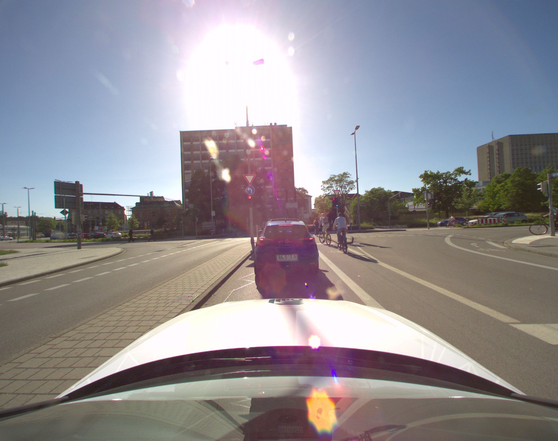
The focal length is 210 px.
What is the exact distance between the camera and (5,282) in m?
6.40

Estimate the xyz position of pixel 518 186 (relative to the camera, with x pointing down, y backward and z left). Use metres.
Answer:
(-7.23, -46.75, -52.76)

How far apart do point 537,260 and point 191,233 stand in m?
50.0

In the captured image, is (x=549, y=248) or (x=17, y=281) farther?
(x=549, y=248)

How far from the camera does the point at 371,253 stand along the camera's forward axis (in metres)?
9.33

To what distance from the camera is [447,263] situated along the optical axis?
22.8 feet

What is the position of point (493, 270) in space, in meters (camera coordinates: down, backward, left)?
(1.44, -5.95, -6.01)

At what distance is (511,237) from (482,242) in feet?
7.98

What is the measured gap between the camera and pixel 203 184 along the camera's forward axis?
5141 centimetres

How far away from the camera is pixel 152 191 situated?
89.2 feet

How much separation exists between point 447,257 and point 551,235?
946cm

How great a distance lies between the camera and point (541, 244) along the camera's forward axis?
964 cm

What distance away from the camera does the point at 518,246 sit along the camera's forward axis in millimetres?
9529

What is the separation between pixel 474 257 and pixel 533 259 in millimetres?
1635

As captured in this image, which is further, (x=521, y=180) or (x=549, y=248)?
(x=521, y=180)

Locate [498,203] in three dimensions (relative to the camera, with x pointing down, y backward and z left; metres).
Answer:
(-4.06, -53.73, -55.56)

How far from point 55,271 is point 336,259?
35.5ft

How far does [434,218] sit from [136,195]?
5419 centimetres

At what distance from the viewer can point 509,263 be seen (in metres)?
6.69

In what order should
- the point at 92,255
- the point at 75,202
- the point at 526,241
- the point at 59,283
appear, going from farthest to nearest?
1. the point at 75,202
2. the point at 92,255
3. the point at 526,241
4. the point at 59,283

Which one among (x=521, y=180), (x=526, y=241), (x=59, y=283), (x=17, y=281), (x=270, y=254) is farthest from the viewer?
(x=521, y=180)

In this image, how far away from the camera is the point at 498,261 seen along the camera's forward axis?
714 cm

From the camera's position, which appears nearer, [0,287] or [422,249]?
[0,287]
